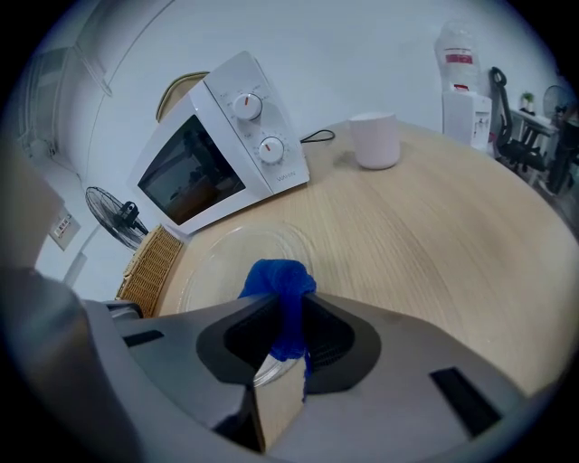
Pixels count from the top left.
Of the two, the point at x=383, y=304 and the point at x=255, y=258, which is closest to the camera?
the point at x=383, y=304
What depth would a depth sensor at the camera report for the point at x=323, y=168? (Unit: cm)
31 cm
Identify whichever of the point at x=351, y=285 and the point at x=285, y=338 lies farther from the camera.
the point at x=351, y=285
